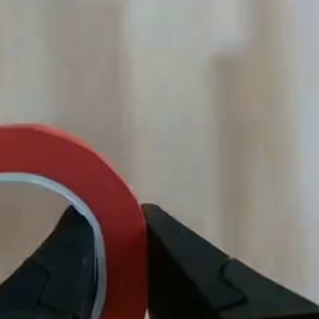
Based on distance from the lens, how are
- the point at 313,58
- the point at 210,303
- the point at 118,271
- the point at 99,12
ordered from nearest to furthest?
1. the point at 210,303
2. the point at 118,271
3. the point at 99,12
4. the point at 313,58

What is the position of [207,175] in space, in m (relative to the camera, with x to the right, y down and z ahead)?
(0.015, 0.005, 0.150)

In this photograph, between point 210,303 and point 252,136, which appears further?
point 252,136

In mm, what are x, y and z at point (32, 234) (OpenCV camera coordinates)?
(-41, 24, 133)

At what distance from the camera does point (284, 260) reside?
0.157 metres

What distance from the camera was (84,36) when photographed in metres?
0.139

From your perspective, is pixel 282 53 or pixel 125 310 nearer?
pixel 125 310

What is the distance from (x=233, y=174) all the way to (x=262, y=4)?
6.0 cm

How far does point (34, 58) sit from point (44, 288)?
0.092 m

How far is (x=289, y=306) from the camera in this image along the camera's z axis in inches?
2.58

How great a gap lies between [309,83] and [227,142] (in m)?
0.037

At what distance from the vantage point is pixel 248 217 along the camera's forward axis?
154 mm

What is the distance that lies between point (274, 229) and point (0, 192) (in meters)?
0.094

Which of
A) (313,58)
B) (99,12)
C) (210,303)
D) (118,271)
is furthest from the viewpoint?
(313,58)

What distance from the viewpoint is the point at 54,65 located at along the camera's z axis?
13.6cm

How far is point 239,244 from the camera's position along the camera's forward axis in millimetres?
153

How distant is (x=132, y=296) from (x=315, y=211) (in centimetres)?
9.0

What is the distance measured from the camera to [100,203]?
92mm

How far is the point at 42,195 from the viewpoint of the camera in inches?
5.30

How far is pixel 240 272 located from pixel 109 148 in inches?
2.97

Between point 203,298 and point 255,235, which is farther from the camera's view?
point 255,235

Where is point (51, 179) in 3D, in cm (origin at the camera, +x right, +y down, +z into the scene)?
(-2.3, 0.4, 9.0)

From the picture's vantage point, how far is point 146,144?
0.145 metres
